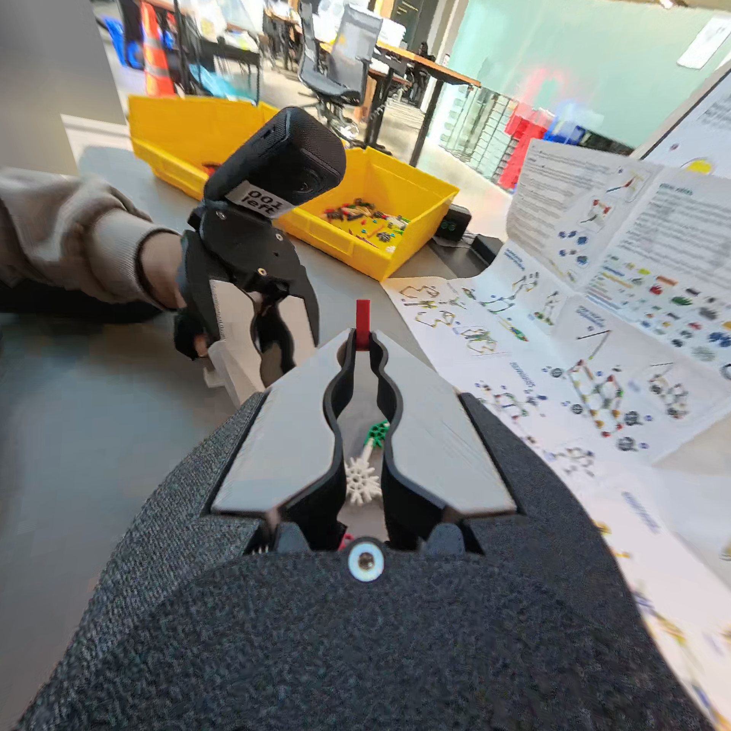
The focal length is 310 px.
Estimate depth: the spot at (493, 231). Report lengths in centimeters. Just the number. 301.7
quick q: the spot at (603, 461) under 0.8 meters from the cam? yes
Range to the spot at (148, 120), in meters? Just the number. 0.476
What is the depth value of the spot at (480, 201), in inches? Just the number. 145.4
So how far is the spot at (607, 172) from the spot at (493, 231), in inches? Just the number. 120.0
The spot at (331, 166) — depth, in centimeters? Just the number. 17.3
